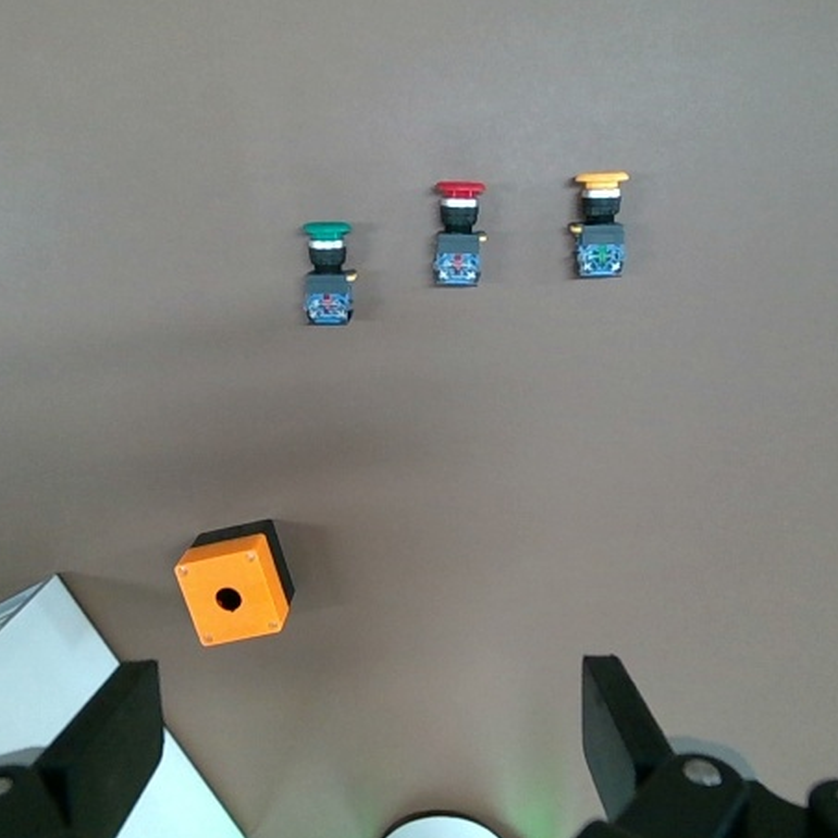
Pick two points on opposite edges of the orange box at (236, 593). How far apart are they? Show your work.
Actual size ~ 9.3 cm
Endpoints: (223, 530), (246, 637)
Size in pixels = sqrt((246 - 223)**2 + (637 - 530)**2) = 109 px
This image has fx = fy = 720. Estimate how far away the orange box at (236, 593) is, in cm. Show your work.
Distance from the camera = focal length * actual size / size in pixels = 720 * 9.3 / 109 = 61.4 cm
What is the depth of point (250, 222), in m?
0.570
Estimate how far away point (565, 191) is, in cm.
55.8
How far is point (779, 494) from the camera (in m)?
0.620
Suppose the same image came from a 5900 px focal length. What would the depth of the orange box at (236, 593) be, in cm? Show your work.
Distance from the camera = focal length * actual size / size in pixels = 5900 * 9.3 / 109 = 503.4 cm
